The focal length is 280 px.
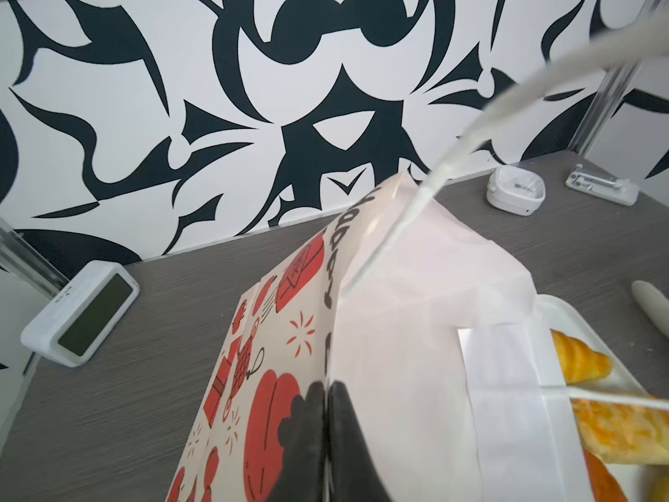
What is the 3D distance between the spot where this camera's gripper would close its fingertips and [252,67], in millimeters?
446

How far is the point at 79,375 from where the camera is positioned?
15.37 inches

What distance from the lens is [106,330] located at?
42.1cm

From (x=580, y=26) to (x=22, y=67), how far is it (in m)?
0.879

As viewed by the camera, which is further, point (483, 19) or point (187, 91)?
point (483, 19)

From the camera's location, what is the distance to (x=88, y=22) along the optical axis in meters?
0.315

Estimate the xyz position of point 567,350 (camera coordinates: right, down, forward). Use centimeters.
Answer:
(26.7, 10.7, 33.6)

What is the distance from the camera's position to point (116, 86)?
0.364 meters

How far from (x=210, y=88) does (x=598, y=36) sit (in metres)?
0.729

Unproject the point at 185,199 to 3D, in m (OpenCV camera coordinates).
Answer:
(-0.275, -0.090, 0.503)

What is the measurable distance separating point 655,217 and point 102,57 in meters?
0.915

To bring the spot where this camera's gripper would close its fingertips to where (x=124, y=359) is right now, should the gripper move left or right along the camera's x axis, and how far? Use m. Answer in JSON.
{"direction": "left", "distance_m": 0.303}

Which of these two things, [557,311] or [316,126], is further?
[316,126]

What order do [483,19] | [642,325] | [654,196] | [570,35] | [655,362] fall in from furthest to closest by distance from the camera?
[654,196] > [570,35] > [483,19] > [642,325] > [655,362]

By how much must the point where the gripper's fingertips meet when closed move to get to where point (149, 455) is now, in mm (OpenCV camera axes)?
(-215, 177, 235)

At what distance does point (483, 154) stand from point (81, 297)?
0.792 m

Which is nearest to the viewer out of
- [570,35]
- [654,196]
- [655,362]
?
[655,362]

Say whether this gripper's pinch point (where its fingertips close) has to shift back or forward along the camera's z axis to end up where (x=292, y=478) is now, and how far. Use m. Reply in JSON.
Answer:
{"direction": "back", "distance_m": 0.035}

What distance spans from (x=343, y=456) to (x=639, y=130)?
87.7 centimetres

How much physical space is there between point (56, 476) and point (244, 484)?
399 millimetres

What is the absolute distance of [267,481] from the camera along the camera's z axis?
0.092 meters

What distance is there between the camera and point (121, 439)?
342 mm

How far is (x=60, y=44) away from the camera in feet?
1.047

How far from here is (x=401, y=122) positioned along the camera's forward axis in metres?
0.536

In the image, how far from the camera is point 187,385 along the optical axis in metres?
0.378

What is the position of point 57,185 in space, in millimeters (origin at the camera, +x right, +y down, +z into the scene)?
(-438, -97, 422)
